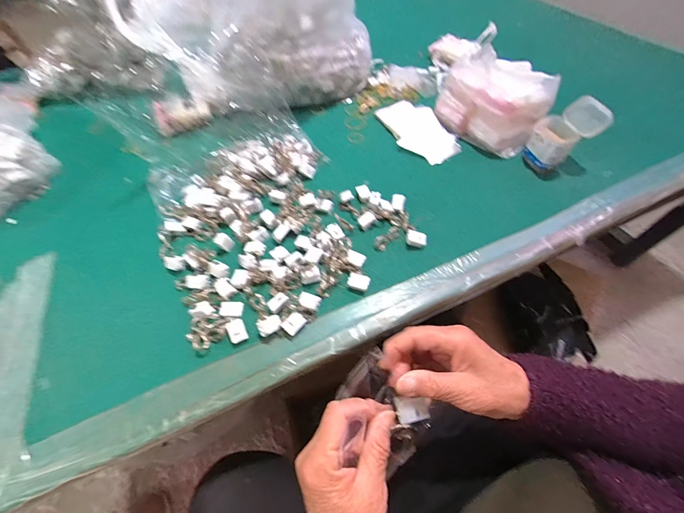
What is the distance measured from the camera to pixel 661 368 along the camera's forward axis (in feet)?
2.87

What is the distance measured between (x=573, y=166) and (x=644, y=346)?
77.3cm

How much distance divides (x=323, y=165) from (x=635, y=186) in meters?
0.59

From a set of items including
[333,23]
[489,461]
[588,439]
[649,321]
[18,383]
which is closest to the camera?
[588,439]

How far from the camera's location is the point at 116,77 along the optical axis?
74.7 cm

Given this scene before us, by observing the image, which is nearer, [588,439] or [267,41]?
[588,439]

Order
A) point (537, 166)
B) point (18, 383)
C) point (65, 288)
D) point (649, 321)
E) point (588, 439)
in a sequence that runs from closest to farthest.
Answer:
point (588, 439) → point (18, 383) → point (65, 288) → point (537, 166) → point (649, 321)

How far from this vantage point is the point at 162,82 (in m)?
0.75

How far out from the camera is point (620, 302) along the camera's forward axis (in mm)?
1001

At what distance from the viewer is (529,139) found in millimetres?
538

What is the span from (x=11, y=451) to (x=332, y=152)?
24.56 inches

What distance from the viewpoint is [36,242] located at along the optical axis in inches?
20.04

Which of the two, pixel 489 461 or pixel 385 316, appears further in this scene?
pixel 385 316

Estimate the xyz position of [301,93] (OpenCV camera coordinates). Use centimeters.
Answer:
(-9.1, -36.5, 65.8)

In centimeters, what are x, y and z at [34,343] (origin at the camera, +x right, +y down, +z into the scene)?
(-42.6, 12.1, 40.9)

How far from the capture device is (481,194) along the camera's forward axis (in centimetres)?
51.4

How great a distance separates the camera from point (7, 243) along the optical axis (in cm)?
50.9

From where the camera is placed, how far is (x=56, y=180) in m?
0.60

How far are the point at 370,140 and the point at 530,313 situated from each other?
0.56 metres

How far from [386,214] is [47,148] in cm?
75.9

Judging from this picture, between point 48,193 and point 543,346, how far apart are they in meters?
1.11

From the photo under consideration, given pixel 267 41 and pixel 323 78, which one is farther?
pixel 323 78

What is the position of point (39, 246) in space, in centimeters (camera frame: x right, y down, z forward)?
(-51.4, -1.7, 50.2)
